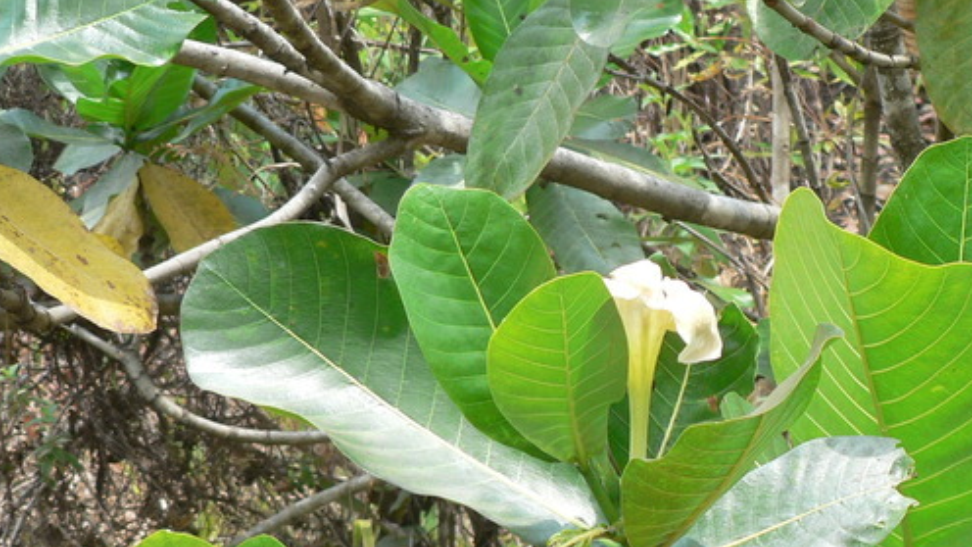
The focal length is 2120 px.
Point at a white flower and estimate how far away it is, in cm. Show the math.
Location: (649, 328)
Endpoints: (643, 457), (661, 269)
Span in the image = √((661 - 643)² + (457 - 269)²) = 189 px
Physical span ≈ 9.3 cm
Depth = focal length · physical span / span in the image = 2120 · 9.3 / 189 = 104.3 cm
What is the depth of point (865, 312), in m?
1.00
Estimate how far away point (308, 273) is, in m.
1.09
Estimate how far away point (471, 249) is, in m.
1.05
